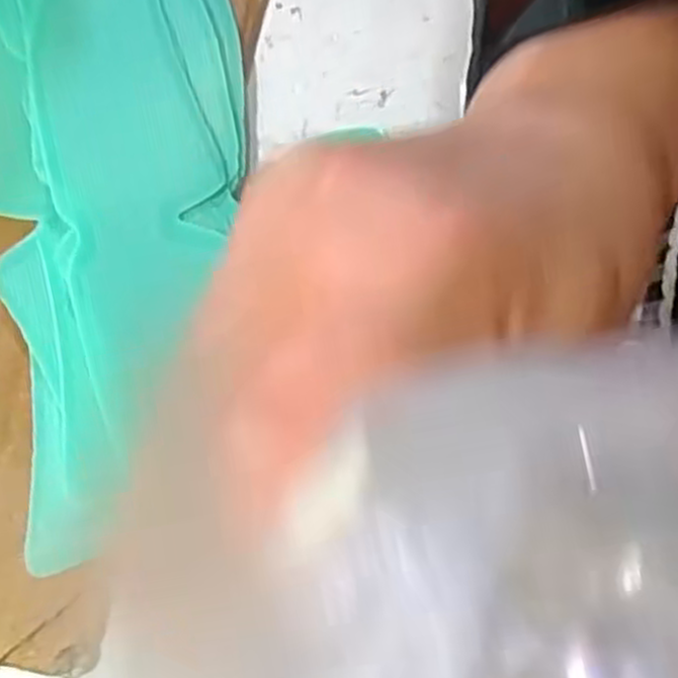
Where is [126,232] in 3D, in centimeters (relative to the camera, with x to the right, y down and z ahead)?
(-7.8, -3.9, 27.7)

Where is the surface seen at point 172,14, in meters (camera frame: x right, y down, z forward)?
(-0.068, -0.126, 0.313)

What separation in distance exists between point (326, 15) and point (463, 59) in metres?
0.059

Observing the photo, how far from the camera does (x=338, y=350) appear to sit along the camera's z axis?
0.128 meters

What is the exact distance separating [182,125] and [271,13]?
7.4 centimetres

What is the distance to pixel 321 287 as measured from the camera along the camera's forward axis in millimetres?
144

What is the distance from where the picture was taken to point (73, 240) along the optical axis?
0.884 feet

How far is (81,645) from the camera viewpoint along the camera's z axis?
9.69 inches

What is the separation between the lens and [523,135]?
0.189 metres

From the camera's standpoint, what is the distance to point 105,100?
0.293m

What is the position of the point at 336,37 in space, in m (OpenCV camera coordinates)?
(-0.005, -0.122, 0.343)

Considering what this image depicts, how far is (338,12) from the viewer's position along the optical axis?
347 mm

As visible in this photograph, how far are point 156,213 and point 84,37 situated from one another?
7.7 cm

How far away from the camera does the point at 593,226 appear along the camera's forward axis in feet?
0.561

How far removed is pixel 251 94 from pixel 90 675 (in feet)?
0.776

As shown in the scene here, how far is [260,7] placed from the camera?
0.334m
